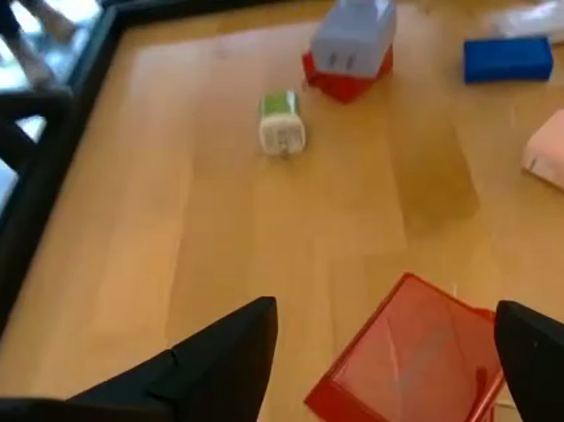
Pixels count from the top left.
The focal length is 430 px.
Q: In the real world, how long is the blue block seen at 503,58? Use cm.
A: 6
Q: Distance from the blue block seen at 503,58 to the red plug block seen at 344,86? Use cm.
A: 12
